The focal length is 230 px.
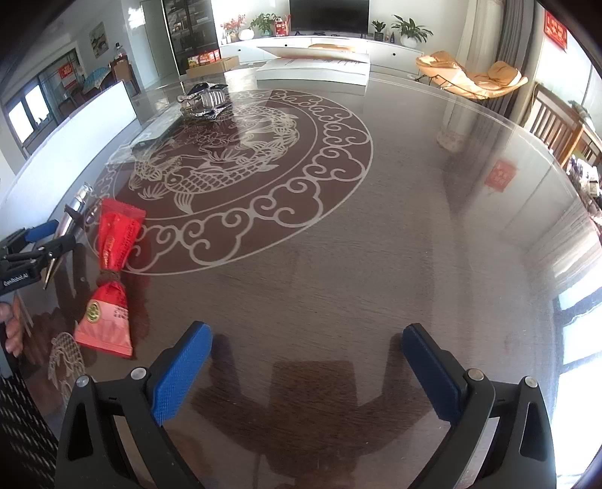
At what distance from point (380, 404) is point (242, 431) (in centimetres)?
7.2

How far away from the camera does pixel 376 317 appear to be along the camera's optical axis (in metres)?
0.12

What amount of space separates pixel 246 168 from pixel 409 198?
139mm

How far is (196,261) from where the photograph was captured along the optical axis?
0.470ft

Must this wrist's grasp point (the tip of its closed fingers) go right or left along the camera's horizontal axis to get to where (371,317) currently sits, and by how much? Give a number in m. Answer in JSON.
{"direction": "right", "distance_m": 0.035}

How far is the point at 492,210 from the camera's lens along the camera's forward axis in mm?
160

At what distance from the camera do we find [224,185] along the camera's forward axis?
179 millimetres

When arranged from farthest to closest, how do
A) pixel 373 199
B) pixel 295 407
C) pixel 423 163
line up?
pixel 423 163
pixel 373 199
pixel 295 407

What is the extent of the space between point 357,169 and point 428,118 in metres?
0.19

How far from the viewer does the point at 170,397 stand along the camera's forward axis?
0.06m

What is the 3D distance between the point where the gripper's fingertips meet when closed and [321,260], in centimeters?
3.8

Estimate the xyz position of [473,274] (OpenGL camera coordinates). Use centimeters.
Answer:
(11.8, -1.1, -13.0)

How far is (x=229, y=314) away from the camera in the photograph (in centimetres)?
12.5

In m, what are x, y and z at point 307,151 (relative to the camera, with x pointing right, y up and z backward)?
(0.002, 0.099, -0.199)

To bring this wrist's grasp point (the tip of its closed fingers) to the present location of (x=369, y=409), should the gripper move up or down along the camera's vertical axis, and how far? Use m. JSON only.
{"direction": "down", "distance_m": 0.040}

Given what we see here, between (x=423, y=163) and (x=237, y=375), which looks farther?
(x=423, y=163)

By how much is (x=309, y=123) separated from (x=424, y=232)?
6.78 inches

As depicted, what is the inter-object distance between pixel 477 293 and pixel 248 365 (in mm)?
150

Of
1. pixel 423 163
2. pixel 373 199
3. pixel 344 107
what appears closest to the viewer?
pixel 373 199

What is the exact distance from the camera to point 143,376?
60 millimetres

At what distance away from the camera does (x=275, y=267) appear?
0.14m

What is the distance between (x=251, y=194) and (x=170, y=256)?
78 millimetres

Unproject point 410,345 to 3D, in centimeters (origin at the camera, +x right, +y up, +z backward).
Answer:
(5.2, -4.3, -10.1)

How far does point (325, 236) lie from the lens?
0.15m

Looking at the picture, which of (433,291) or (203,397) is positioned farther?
(433,291)

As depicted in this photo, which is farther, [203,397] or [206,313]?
[206,313]

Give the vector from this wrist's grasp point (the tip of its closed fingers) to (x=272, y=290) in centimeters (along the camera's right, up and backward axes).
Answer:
(-1.9, 1.8, -0.2)
